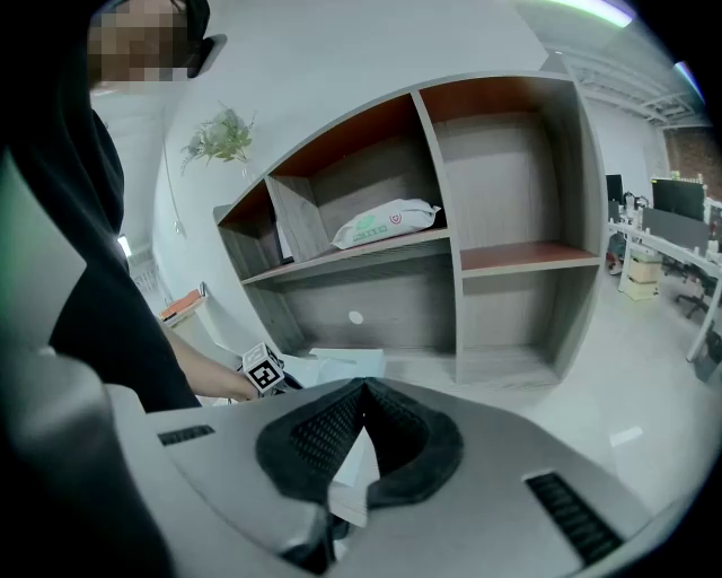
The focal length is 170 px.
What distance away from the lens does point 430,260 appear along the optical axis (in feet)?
1.220

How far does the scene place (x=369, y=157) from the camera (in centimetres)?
31.9

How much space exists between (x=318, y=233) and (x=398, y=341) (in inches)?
15.61

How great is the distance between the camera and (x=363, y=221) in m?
0.280

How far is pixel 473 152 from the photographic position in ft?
0.777

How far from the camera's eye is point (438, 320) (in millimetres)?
432

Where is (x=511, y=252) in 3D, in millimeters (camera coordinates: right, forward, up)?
(264, 243, 68)

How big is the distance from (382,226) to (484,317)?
0.331 meters

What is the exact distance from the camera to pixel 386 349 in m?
0.542

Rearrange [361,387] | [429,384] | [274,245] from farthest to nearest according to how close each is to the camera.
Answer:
[274,245] → [429,384] → [361,387]

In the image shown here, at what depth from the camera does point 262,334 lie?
923 millimetres

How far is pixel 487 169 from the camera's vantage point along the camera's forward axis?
9.45 inches

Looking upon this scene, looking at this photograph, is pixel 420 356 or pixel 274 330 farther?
pixel 274 330

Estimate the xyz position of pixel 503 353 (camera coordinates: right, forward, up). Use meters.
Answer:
(0.367, 0.355, -0.165)

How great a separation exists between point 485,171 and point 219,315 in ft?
5.772

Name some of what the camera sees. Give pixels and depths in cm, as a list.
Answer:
- white bag (382, 222): 26.8 cm

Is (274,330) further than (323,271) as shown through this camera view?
Yes

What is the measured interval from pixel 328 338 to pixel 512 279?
620mm
